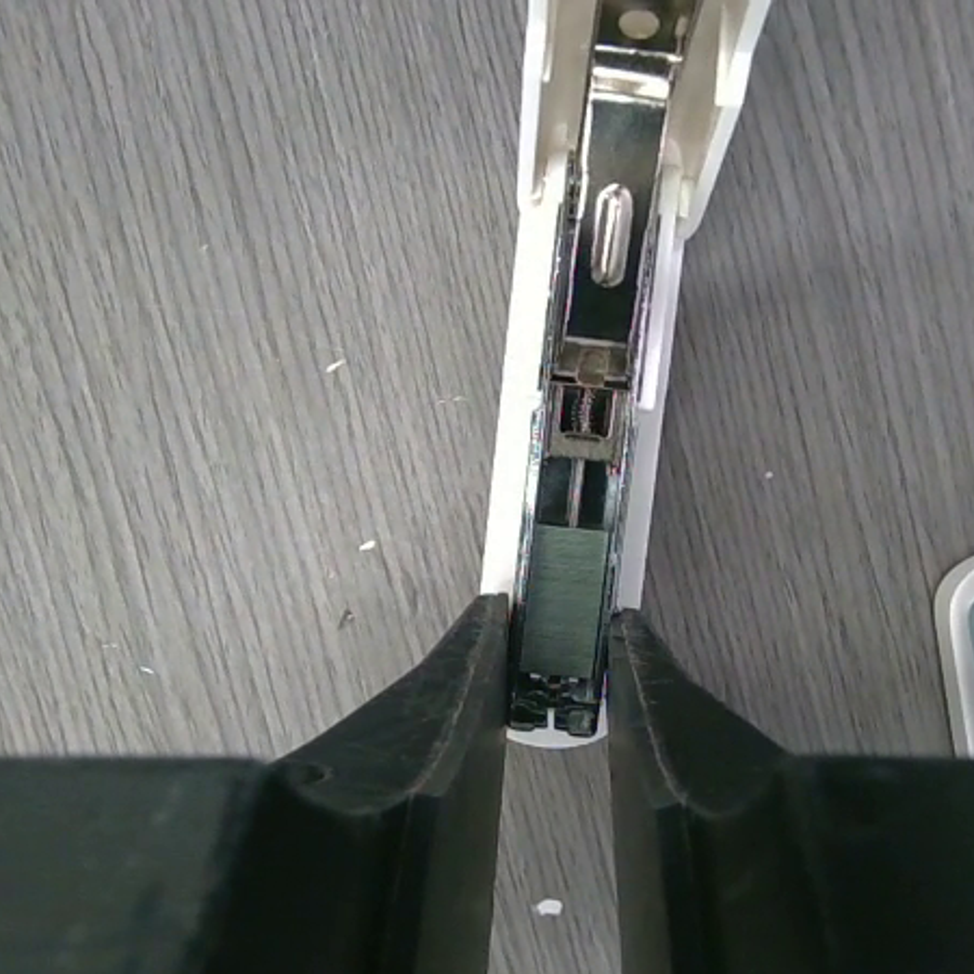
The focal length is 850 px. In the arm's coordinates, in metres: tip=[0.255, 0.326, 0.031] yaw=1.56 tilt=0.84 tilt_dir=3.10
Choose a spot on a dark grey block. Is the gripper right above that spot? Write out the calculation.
Dark grey block: at (566, 596)
Spot straight below the gripper: (556, 620)
Offset right in the image ≈ 0.001 m
Offset up in the image ≈ 0.006 m
Image right, in the arm's axes = (cos(yaw), sin(yaw)) = (cos(1.56), sin(1.56)) = (0.011, 1.000)
Image up, in the arm's axes = (-sin(yaw), cos(yaw)) = (-1.000, 0.011)
Move = offset right * image right + offset up * image up = 0.001 * (0.011, 1.000) + 0.006 * (-1.000, 0.011) = (-0.006, 0.001) m
Target = tip + move = (0.255, 0.326) + (-0.006, 0.001) = (0.249, 0.327) m
Length of the move = sqrt((-0.006)^2 + 0.001^2) = 0.006 m
Lined up (within 0.02 m)? 0.006 < 0.02, so yes
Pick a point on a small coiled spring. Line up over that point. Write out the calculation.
Small coiled spring: at (589, 407)
Spot straight below the gripper: (556, 620)
Offset right in the image ≈ 0.005 m
Offset up in the image ≈ 0.036 m
Image right, in the arm's axes = (cos(yaw), sin(yaw)) = (cos(1.56), sin(1.56)) = (0.011, 1.000)
Image up, in the arm's axes = (-sin(yaw), cos(yaw)) = (-1.000, 0.011)
Move = offset right * image right + offset up * image up = 0.005 * (0.011, 1.000) + 0.036 * (-1.000, 0.011) = (-0.036, 0.005) m
Target = tip + move = (0.255, 0.326) + (-0.036, 0.005) = (0.219, 0.331) m
Length of the move = sqrt((-0.036)^2 + 0.005^2) = 0.036 m
Lined up already (within 0.02 m)? 0.036 >= 0.02, so no
